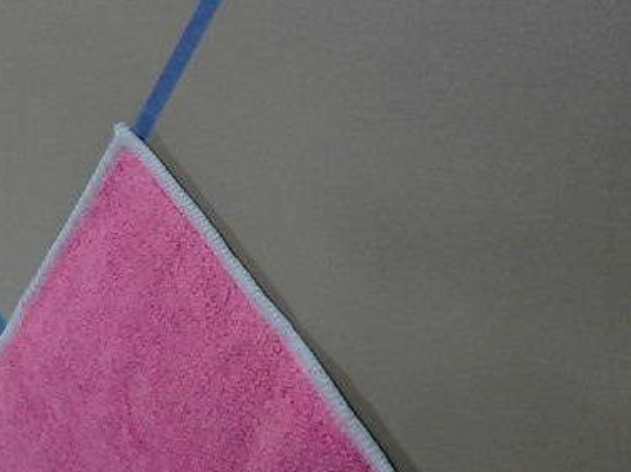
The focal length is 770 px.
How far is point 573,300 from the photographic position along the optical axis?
217 millimetres

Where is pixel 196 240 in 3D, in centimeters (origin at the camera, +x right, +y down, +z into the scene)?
(-4.6, 0.1, 30.4)

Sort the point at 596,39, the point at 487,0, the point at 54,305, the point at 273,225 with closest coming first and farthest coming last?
the point at 596,39, the point at 487,0, the point at 273,225, the point at 54,305

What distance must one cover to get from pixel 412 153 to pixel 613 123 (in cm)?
6.5

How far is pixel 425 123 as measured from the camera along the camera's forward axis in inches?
9.72

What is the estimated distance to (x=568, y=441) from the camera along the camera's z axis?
0.217 meters

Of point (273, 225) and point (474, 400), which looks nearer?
point (474, 400)

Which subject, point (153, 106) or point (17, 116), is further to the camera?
point (17, 116)

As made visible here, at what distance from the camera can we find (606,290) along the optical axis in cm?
21.1

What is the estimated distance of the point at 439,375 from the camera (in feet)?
0.793

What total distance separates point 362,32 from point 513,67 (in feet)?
0.191

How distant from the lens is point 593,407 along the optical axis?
0.699 ft

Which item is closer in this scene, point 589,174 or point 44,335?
point 589,174

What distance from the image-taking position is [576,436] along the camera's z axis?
0.707 feet

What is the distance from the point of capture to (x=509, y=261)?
0.229m

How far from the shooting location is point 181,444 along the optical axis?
303 millimetres

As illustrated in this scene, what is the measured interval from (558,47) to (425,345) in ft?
0.327

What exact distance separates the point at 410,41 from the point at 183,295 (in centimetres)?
13.3

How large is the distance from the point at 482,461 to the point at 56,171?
238 millimetres

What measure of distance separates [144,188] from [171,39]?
63 mm

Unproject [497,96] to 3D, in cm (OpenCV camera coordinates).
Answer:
(5.6, -4.3, 23.2)

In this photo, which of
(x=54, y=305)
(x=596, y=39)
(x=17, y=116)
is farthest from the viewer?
(x=17, y=116)

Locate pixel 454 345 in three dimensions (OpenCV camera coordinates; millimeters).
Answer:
(43, 34, 239)
